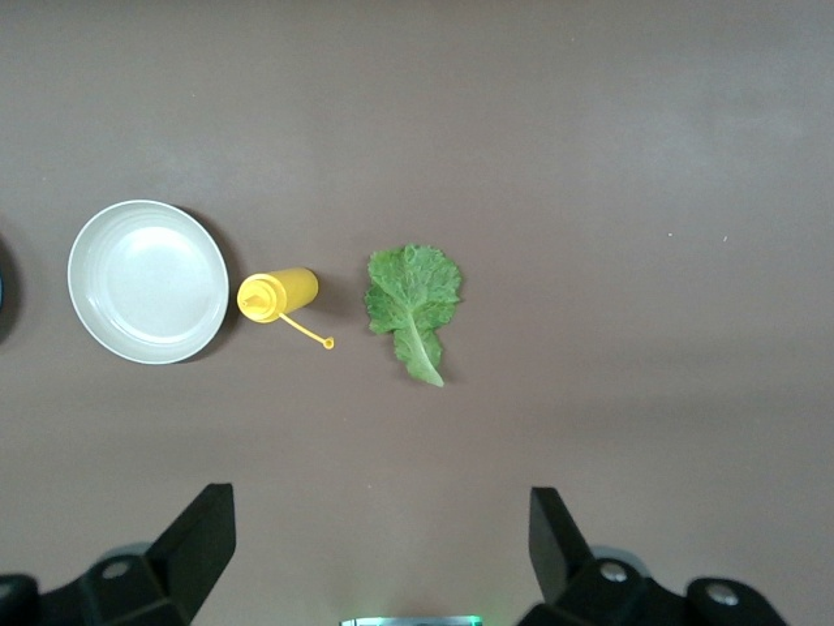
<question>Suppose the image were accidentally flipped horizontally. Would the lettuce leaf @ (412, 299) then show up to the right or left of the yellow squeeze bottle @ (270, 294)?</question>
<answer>Left.</answer>
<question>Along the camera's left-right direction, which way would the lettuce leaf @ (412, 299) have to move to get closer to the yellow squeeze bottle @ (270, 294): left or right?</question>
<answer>Left.</answer>
